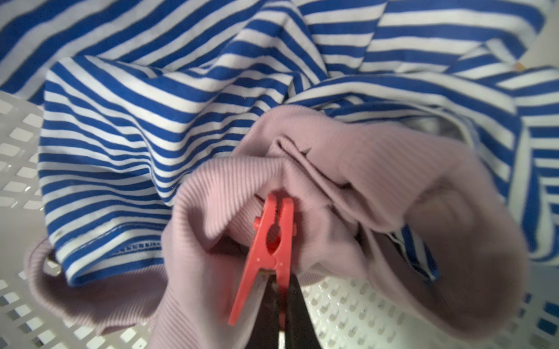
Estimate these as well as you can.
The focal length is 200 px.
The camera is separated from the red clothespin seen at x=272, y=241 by 0.086 m.
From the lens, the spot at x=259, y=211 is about 0.087 m away.
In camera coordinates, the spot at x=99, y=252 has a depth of 0.100 m.
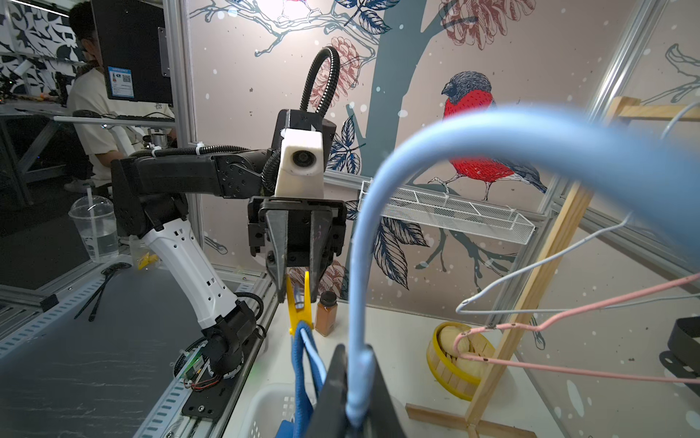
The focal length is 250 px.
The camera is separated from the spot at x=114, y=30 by 0.601 m.
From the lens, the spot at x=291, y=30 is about 0.584 m away.
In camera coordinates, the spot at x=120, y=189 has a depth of 0.395 m.
